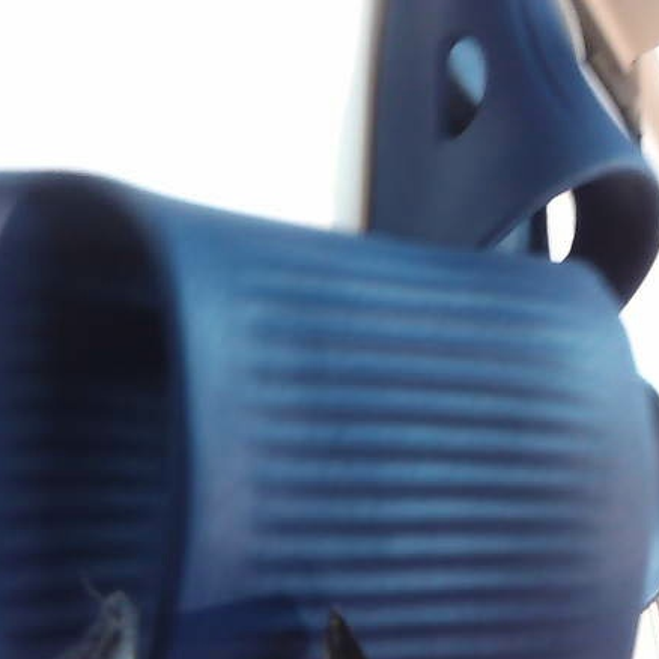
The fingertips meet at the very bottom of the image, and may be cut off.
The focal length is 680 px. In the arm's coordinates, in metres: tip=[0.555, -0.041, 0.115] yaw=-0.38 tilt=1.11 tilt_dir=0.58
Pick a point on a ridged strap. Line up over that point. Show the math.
Ridged strap: pixel (402, 423)
Where the gripper would land: (219, 635)
Offset right in the picture ≈ 0.022 m
Offset up in the picture ≈ 0.033 m
Picture right, in the arm's axes = (cos(yaw), sin(yaw)) = (cos(-0.38), sin(-0.38)) = (0.929, -0.371)
Picture up, in the arm's axes = (-sin(yaw), cos(yaw)) = (0.371, 0.929)
Move = offset right × picture right + offset up × picture up = 0.022 × (0.929, -0.371) + 0.033 × (0.371, 0.929) = (0.033, 0.022) m
Target = tip + move = (0.555, -0.041) + (0.033, 0.022) = (0.588, -0.019) m
Length of the move = √(0.033² + 0.022²) = 0.040 m
Lined up before moving (within 0.02 m)? 0.040 ≥ 0.02, so no
